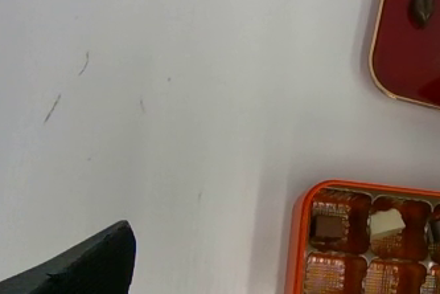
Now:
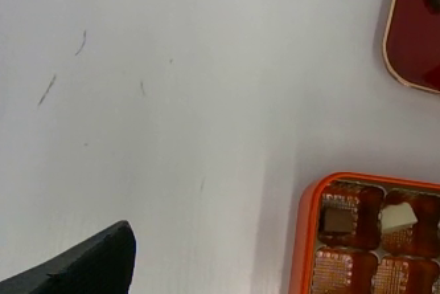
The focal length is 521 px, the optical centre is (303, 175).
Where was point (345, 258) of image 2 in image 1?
[337, 263]
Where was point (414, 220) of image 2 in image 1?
[402, 225]
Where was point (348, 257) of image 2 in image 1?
[340, 262]
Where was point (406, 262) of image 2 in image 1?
[396, 266]
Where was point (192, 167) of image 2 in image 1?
[189, 178]
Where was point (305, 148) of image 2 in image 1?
[297, 159]
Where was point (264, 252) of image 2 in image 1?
[260, 258]
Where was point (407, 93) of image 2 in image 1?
[394, 104]
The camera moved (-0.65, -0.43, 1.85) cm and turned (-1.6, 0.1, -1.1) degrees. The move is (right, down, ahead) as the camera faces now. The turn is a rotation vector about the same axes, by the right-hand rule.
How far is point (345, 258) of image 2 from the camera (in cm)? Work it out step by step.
In image 1: (337, 263)
Lens distortion: small
Corrected for the turn = (337, 263) rotated by (1.6, -0.1, 1.1) degrees = (334, 249)
Shift in x = 334 − 345 = -11 px
Pixels from centre = 334 − 303 = 31 px
Depth = (focal length × move right − pixels from centre × move ahead) ÷ shift = (521 × (-0.65) − 31 × 1.85) ÷ (-11) = (-338.65 − 57.35) ÷ (-11) = -396 ÷ (-11) = 36.0 cm
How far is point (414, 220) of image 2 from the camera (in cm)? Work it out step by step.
In image 1: (402, 225)
Lens distortion: small
Corrected for the turn = (402, 225) rotated by (1.6, -0.1, 1.1) degrees = (400, 212)
Shift in x = 400 − 414 = -14 px
Pixels from centre = 400 − 303 = 97 px
Depth = (focal length × move right − pixels from centre × move ahead) ÷ shift = (521 × (-0.65) − 97 × 1.85) ÷ (-14) = (-338.65 − 179.45) ÷ (-14) = -518.1 ÷ (-14) = 37.0 cm
